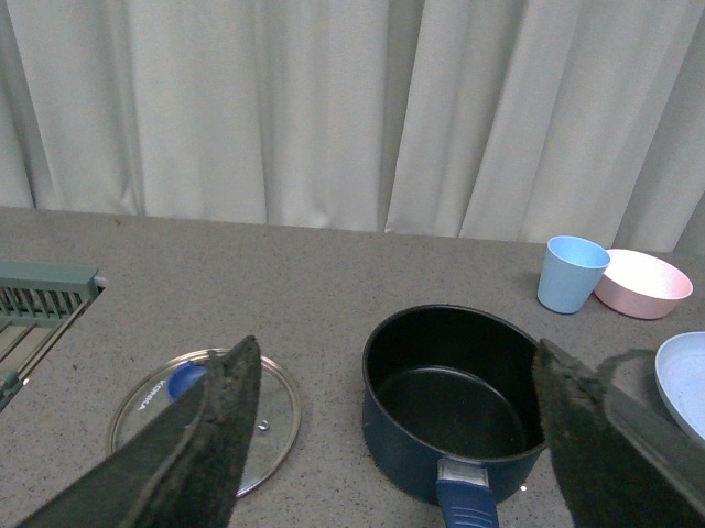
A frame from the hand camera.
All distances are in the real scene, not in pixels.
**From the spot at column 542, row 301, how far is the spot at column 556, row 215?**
It's about 19.7 centimetres.

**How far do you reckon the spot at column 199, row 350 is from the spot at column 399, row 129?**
Roughly 41.3 centimetres.

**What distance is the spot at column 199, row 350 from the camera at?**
It's roughly 48.0 centimetres from the lens.

